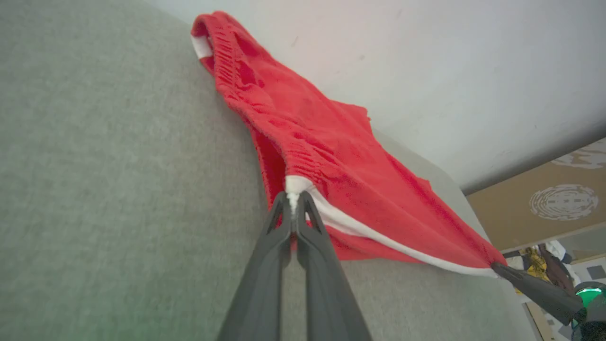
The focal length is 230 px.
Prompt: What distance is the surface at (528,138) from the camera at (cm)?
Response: approx. 77.4 centimeters

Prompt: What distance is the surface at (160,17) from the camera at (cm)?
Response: approx. 21.2 centimeters

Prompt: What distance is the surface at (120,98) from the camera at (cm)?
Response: approx. 14.0 centimeters

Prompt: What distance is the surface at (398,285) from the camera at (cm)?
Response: approx. 21.3 centimeters

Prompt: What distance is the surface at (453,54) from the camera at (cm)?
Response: approx. 45.7 centimeters

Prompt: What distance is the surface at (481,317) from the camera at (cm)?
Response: approx. 27.6 centimeters

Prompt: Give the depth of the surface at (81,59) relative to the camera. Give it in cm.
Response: approx. 13.9 centimeters

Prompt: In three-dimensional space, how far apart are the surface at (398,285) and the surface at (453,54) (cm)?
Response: approx. 46.2 centimeters

